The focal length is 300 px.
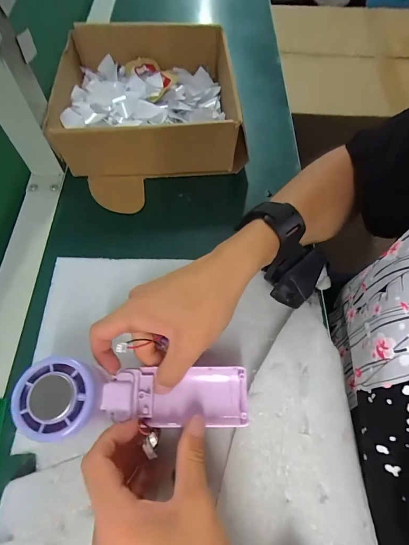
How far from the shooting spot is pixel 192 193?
0.375m

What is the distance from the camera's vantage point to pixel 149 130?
0.316m

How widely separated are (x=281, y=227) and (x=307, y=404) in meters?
0.151

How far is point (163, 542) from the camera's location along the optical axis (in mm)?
161

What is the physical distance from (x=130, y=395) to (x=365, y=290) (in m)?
0.204

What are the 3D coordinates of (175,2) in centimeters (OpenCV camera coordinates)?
(-7.4, -68.6, 77.1)

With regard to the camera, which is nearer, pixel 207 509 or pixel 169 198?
pixel 207 509

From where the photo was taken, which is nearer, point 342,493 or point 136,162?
point 342,493

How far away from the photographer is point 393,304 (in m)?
0.211

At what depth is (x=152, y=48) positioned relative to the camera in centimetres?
42.4

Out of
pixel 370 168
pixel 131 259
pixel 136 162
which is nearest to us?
pixel 370 168

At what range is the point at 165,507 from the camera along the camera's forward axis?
174 mm

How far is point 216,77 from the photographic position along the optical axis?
0.430 m

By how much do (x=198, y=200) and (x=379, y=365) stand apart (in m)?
0.257

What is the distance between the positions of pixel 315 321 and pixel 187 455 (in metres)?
0.165

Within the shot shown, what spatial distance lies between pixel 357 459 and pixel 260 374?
99 mm

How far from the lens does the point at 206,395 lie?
242 mm

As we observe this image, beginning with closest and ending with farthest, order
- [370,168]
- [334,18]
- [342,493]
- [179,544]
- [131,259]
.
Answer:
[179,544] < [342,493] < [370,168] < [131,259] < [334,18]

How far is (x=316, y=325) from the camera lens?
288 millimetres

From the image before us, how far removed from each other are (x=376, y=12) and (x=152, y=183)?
0.758 meters

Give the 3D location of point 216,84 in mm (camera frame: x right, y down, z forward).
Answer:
(16, -264, 426)

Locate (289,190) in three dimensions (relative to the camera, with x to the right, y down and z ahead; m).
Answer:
(0.083, -0.080, 0.295)
